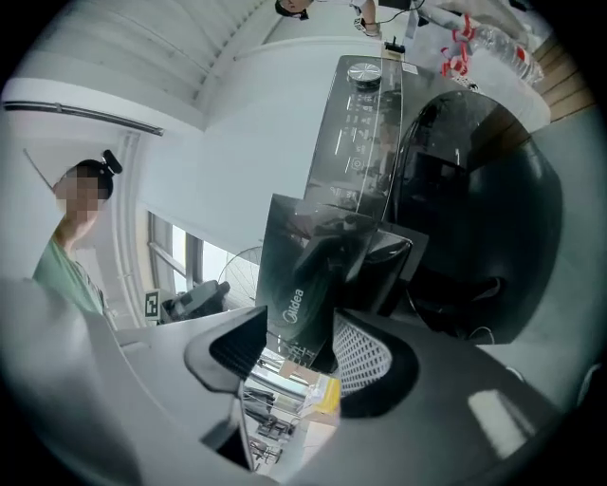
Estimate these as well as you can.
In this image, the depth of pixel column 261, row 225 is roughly 1.115 meters.
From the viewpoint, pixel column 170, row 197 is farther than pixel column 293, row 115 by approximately 0.524 meters.
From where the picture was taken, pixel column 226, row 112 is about 1.046 meters away.
